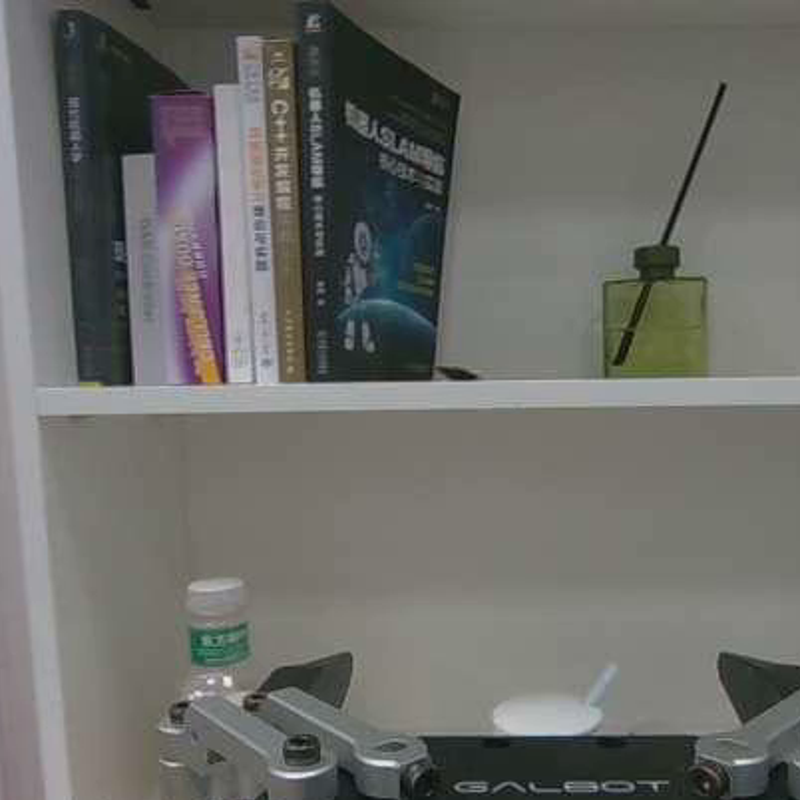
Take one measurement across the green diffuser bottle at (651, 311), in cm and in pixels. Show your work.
Physical size ≈ 8.7 cm
Opposite edges: (603, 311), (705, 311)
Size in pixels = 705 - 603 = 102 px
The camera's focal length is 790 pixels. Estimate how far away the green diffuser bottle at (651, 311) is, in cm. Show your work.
Depth = focal length * physical size / size in pixels = 790 * 8.7 / 102 = 67.4 cm
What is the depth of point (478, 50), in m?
0.709
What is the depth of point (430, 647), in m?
0.783
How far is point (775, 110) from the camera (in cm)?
72.2
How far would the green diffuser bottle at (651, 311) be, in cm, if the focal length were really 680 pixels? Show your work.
Depth = focal length * physical size / size in pixels = 680 * 8.7 / 102 = 58.0 cm
